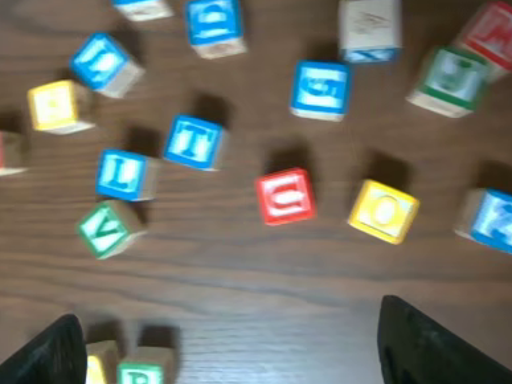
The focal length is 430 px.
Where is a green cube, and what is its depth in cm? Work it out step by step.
Pixel: (453, 85)
Opposite edges: (427, 69), (480, 96)
Size in the image = √((480 − 427)² + (96 − 69)²) = 59 px
Real size ≈ 3.3 cm
Depth = focal length × real size / size in the image = 430 × 3.3 / 59 = 24.1 cm
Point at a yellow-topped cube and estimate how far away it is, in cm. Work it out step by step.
Pixel: (385, 208)
Opposite edges: (356, 200), (411, 223)
Size in the image = √((411 − 356)² + (223 − 200)²) = 60 px
Real size ≈ 3.4 cm
Depth = focal length × real size / size in the image = 430 × 3.4 / 60 = 24.4 cm
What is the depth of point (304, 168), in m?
0.29
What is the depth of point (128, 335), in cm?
31.9
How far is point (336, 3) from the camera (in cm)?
28.8
